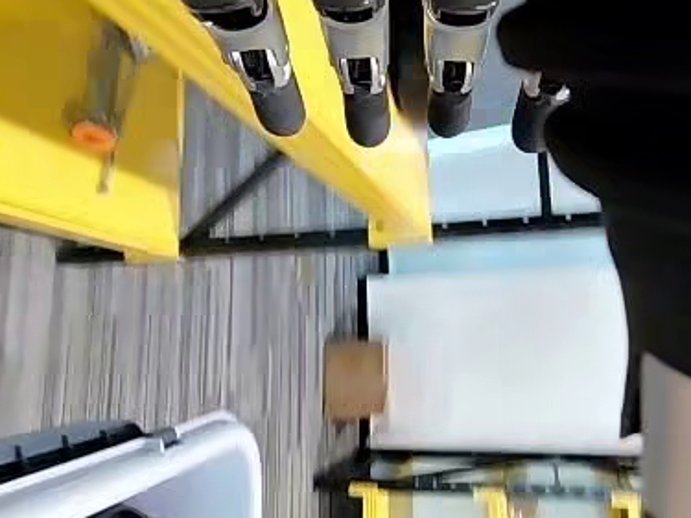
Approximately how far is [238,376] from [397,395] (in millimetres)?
717

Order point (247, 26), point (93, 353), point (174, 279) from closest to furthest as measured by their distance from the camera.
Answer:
point (247, 26) < point (93, 353) < point (174, 279)

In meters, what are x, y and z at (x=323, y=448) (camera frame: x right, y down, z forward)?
(-0.055, 0.495, 1.514)

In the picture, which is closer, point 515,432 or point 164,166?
point 164,166

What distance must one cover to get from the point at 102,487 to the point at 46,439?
4.1cm

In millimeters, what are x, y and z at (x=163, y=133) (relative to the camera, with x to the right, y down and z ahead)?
(-240, -167, 795)

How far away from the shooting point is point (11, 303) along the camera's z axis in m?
0.746

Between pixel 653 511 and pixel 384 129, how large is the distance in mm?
142

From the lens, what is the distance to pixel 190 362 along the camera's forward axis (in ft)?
3.433

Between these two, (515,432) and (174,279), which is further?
(515,432)

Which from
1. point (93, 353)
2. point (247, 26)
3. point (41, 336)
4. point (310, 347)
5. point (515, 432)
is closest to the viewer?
point (247, 26)

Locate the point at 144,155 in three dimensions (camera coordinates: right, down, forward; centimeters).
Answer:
(-25.3, -13.1, 76.2)

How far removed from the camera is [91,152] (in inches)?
26.80

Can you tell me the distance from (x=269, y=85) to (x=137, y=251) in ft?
2.169

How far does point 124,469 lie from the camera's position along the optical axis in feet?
1.127

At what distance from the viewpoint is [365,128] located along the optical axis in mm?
185

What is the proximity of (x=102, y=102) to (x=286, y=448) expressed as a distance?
0.911 m

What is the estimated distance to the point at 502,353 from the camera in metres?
1.736

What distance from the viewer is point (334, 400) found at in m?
1.550

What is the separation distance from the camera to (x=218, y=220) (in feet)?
2.763

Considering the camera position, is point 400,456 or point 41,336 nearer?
point 41,336

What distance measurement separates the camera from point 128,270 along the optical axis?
3.037 feet

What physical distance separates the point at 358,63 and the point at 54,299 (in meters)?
0.760
